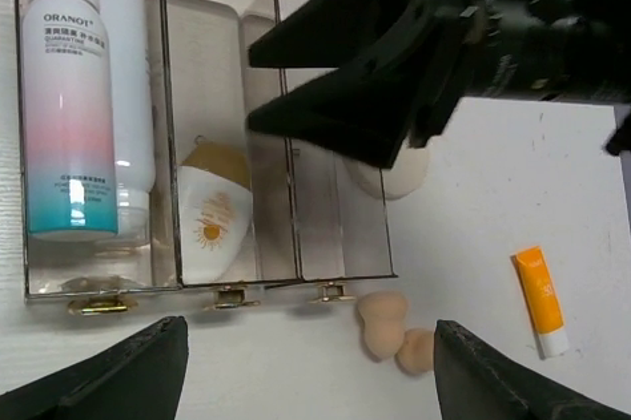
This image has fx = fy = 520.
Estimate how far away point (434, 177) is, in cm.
50.7
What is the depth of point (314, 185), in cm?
43.2
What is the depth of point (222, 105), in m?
0.395
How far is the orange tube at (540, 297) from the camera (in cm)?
55.9
